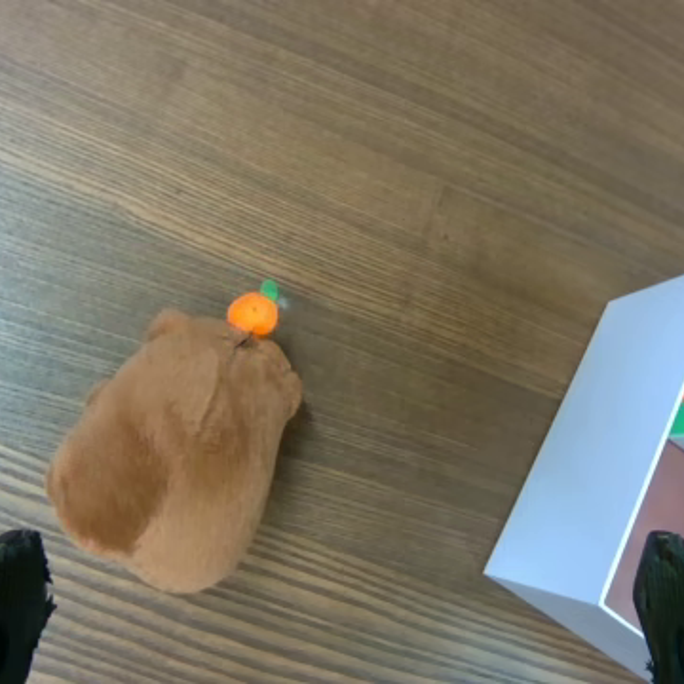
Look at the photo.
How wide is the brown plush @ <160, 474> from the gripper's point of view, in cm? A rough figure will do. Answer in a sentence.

The brown plush @ <160, 474> is roughly 8 cm across.

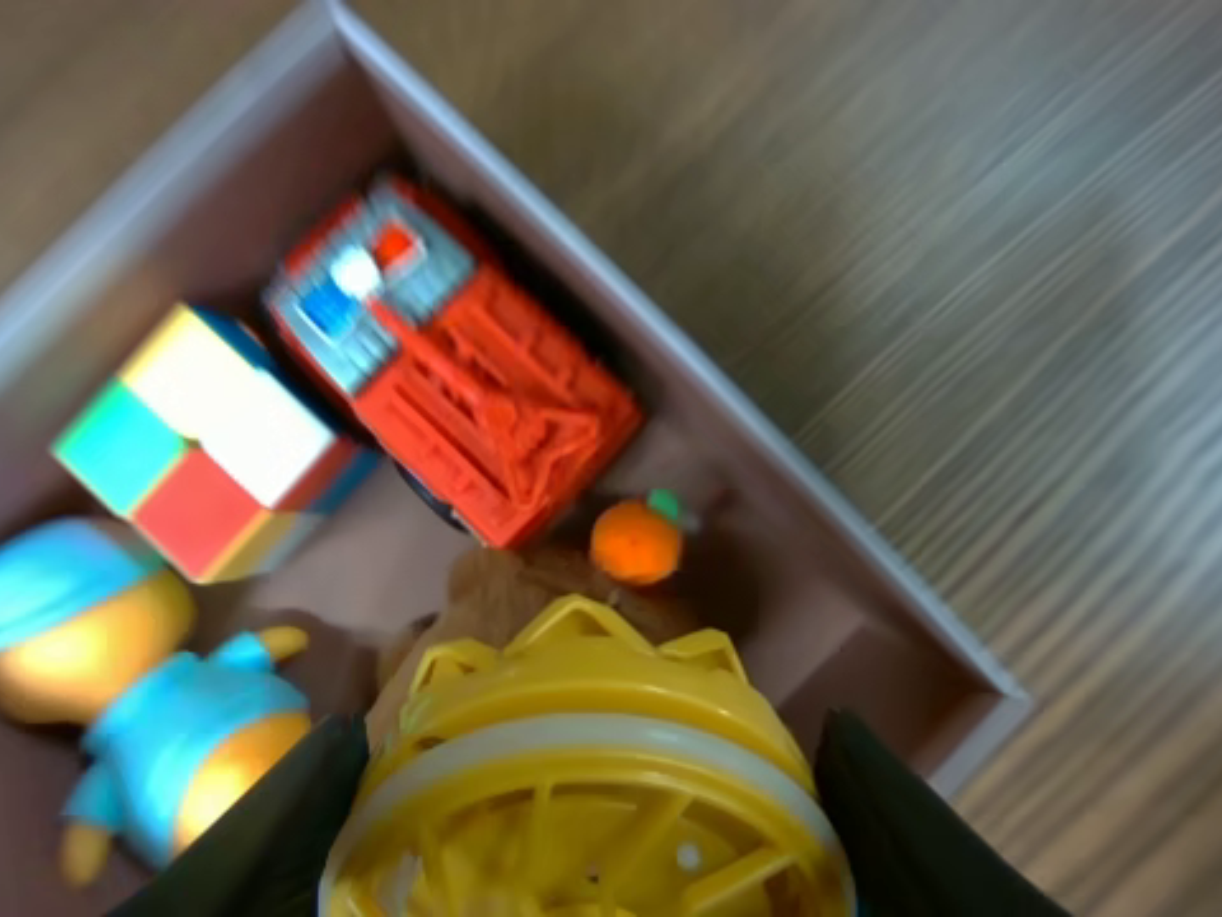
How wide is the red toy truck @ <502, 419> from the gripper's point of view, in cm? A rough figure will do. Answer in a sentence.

The red toy truck @ <502, 419> is roughly 5 cm across.

